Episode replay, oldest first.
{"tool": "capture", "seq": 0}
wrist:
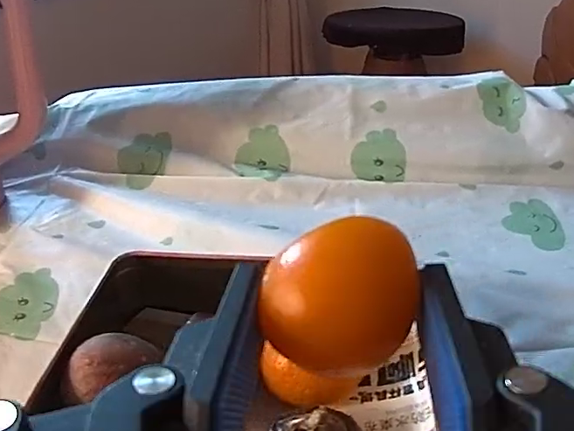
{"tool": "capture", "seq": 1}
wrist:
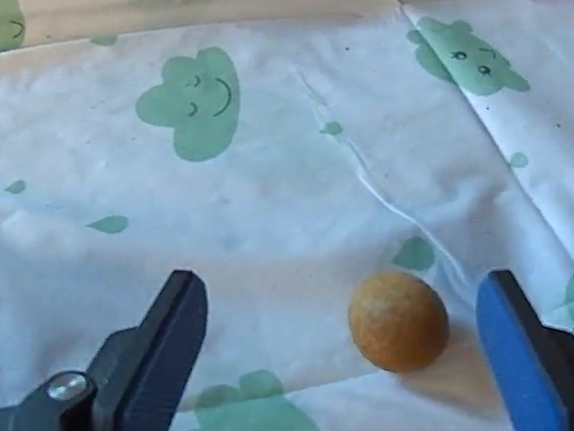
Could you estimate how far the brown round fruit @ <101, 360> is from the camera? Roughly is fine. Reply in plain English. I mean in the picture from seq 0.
Depth: 18 cm.
